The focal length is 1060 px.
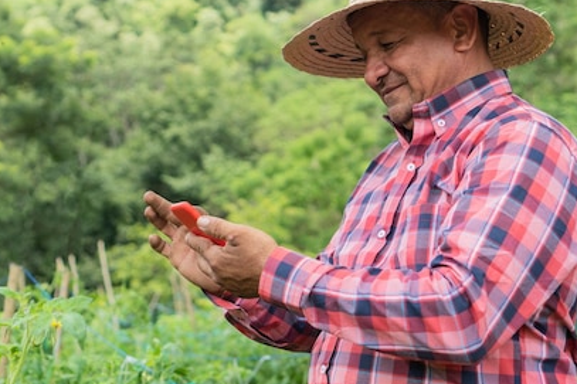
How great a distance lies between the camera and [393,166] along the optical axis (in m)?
1.65

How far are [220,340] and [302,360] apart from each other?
2.28 feet

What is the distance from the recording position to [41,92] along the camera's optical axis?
18.9m

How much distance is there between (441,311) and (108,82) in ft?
93.1

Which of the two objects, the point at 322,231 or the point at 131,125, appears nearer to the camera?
the point at 322,231

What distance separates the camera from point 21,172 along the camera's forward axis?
19.9 meters

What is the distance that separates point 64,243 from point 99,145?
2297 mm

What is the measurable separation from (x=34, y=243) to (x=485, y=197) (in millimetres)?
20516

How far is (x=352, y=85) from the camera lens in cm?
2270

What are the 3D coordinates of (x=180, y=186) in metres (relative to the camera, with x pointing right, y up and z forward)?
(-2.39, 0.13, 23.51)

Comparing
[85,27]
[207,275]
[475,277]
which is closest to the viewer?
[475,277]

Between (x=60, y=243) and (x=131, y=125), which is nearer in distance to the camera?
(x=60, y=243)

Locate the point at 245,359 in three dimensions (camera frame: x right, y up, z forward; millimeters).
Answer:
(-160, -628, 3996)

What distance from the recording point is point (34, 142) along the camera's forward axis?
19.7m

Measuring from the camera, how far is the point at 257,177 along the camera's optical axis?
19.7 meters

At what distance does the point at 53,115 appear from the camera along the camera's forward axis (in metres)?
19.3

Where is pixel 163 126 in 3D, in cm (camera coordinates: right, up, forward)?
(-303, 158, 2573)

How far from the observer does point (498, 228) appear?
1.29 metres

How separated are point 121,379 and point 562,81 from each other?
15.1 m

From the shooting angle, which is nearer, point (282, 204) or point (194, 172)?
point (282, 204)

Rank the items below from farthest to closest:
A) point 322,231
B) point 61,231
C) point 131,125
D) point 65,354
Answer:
point 131,125 > point 61,231 > point 322,231 > point 65,354

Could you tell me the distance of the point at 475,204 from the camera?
4.34 ft

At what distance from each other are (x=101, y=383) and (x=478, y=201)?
4.86 ft
